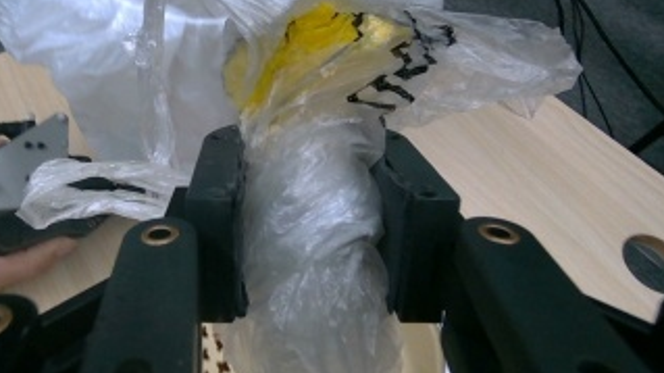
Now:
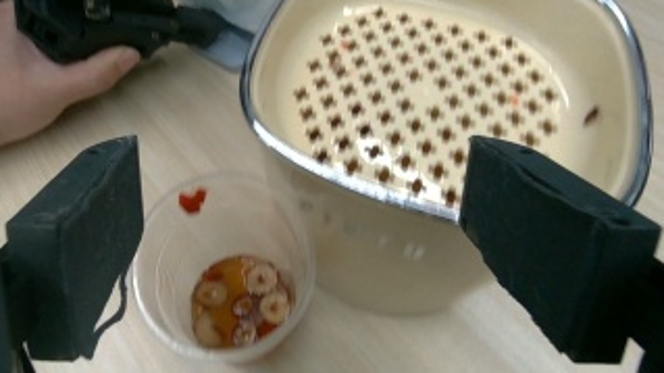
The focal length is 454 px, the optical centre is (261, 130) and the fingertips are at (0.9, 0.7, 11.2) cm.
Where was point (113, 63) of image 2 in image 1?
[51, 253]
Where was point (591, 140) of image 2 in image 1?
out of view
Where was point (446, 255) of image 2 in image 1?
out of view
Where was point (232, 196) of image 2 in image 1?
out of view
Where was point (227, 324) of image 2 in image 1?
out of view
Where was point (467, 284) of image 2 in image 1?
out of view
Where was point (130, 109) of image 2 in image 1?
[75, 267]
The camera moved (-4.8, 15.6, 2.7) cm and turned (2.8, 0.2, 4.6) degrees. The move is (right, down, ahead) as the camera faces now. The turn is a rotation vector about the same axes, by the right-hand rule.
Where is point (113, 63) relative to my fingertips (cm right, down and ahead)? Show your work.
Match in image 1: (51, 253)
Lens distortion: small
Corrected for the turn = (51, 253) rotated by (-2.8, -0.2, -4.6) degrees = (57, 294)
Shift in y = 294 - 63 = 231 px
Pixels from centre = 294 - 130 = 164 px
Depth = (focal length * move down - pixels from centre * move ahead) / shift = (454 * 15.6 - 164 * 2.7) / 231 = (7082.4 - 442.8) / 231 = 6639.6 / 231 = 28.7 cm
Right of the camera = (x - centre x) * depth / focal length = (113 - 261) * 28.7 / 454 = -9.4 cm
Down from the camera = (y - centre y) * depth / focal length = (63 - 130) * 28.7 / 454 = -4.2 cm
Offset = (right, down, depth) - fingertips = (-9.4, -4.2, 28.7) - (0.9, 0.7, 11.2) = (-10.3, -4.9, 17.5) cm
Between the fingers? no
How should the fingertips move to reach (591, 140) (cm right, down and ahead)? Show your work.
Match in image 1: out of view, so can't triangulate
Depth: about 17.4 cm
Right of the camera: about 12.8 cm
Down from the camera: about 0.4 cm
Offset = (right, down, depth) - fingertips = (12.8, 0.4, 17.4) - (0.9, 0.7, 11.2) = (11.9, -0.3, 6.2) cm
Between the fingers? no
